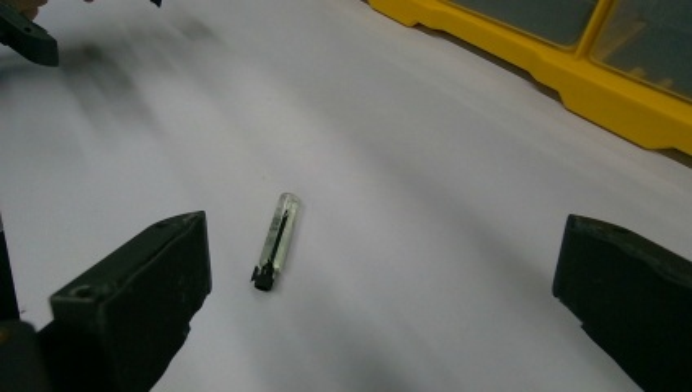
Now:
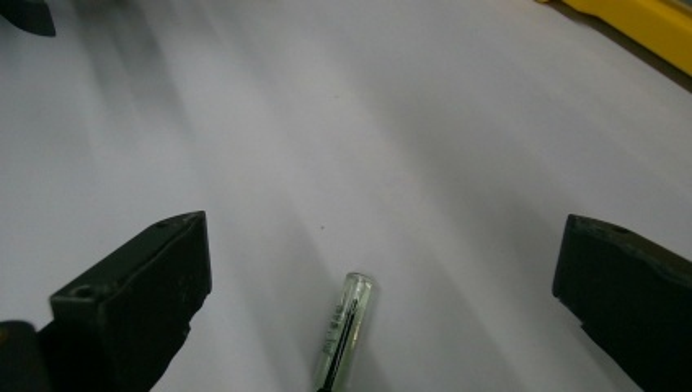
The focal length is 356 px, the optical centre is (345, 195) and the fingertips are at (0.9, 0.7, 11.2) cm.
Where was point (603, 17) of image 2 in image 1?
[448, 30]
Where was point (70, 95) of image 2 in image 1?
[60, 120]
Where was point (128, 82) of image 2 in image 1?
[107, 107]
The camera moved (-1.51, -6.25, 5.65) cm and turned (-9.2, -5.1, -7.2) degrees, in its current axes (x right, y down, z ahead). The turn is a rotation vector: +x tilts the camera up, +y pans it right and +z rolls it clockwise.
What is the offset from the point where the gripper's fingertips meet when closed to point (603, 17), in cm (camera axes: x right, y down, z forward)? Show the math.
In image 1: (448, 30)
Lens distortion: small
With the camera's turn undone = (448, 30) rotated by (9.2, 5.1, 7.2) degrees = (522, -34)
Shift in x = 522 - 603 = -81 px
Pixels from centre = 522 - 345 = 177 px
Depth = (focal length * move right - pixels from centre * move ahead) / shift = (356 * (-1.51) - 177 * 5.65) / (-81) = (-537.56 - 1000.05) / (-81) = -1537.61 / (-81) = 19.0 cm
Right of the camera ≈ 13.9 cm
Down from the camera ≈ -9.6 cm
Offset = (right, down, depth) - fingertips = (13.9, -9.6, 19.0) - (0.9, 0.7, 11.2) = (13.0, -10.3, 7.8) cm
Between the fingers? no
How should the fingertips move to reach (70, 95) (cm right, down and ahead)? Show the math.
In image 1: (60, 120)
Lens distortion: small
With the camera's turn undone = (60, 120) rotated by (9.2, 5.1, 7.2) degrees = (110, 31)
Shift in y = 31 - 95 = -64 px
Pixels from centre = 31 - 195 = -164 px
Depth = (focal length * move down - pixels from centre * move ahead) / shift = (356 * (-6.25) - (-164) * 5.65) / (-64) = (-2225 - (-926.6)) / (-64) = -1298.4 / (-64) = 20.3 cm
Right of the camera = (x - centre x) * depth / focal length = (70 - 345) * 20.3 / 356 = -15.7 cm
Down from the camera = (y - centre y) * depth / focal length = (95 - 195) * 20.3 / 356 = -5.7 cm
Offset = (right, down, depth) - fingertips = (-15.7, -5.7, 20.3) - (0.9, 0.7, 11.2) = (-16.6, -6.4, 9.1) cm
Between the fingers? no
